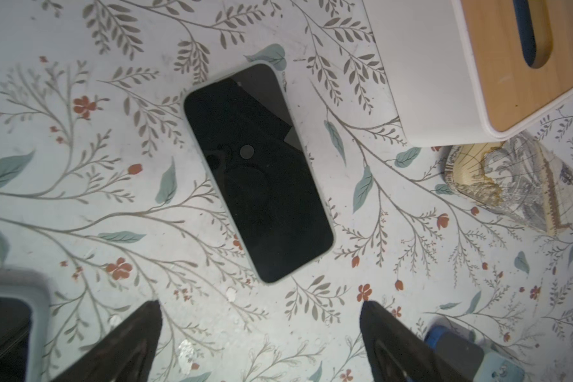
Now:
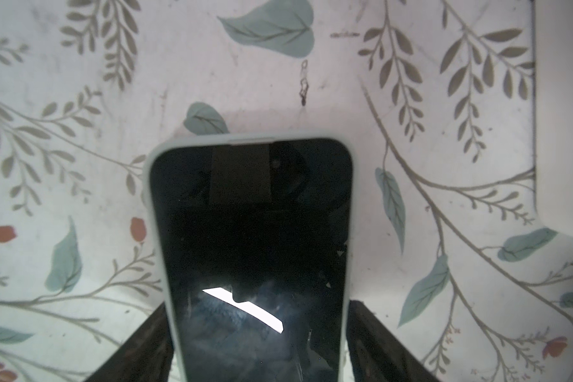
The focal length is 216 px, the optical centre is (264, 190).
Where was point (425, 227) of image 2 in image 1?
[354, 150]
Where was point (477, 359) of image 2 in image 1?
[402, 231]
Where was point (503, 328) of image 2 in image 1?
[411, 210]
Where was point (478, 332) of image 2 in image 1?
[397, 213]
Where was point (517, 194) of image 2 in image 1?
[394, 129]
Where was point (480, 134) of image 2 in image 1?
[369, 101]
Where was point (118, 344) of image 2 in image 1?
[195, 238]
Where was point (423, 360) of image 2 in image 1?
[372, 235]
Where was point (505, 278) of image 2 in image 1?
[402, 177]
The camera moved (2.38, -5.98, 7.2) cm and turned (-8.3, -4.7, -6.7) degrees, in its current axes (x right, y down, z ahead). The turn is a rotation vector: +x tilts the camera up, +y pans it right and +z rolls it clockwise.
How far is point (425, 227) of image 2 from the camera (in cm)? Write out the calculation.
Match in image 1: (354, 150)
Lens distortion: small
With the camera's turn undone = (354, 150) rotated by (8.3, 4.7, 6.7) degrees = (386, 127)
Parallax in y = 127 - 227 = -100 px
Pixels from centre = 127 - 190 = -63 px
Depth = (focal length × move down - pixels from centre × move ahead) / parallax = (216 × (-5.98) - (-63) × 7.2) / (-100) = (-1291.68 - (-453.6)) / (-100) = -838.08 / (-100) = 8.4 cm
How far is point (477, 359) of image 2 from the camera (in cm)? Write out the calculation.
Match in image 1: (402, 231)
Lens distortion: small, but non-square pixels can throw off triangulation
Depth ≈ 11.2 cm
